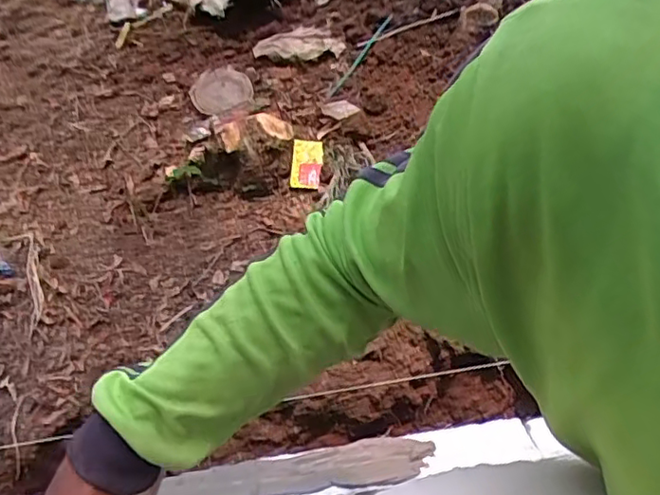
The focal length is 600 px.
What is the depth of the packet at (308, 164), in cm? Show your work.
Opposite edges: (309, 140), (304, 188)
Physical span ≈ 8.2 cm
Span in the image = √((309 - 304)² + (188 - 140)²) = 48 px
Depth = focal length × physical span / span in the image = 600 × 8.2 / 48 = 102.5 cm
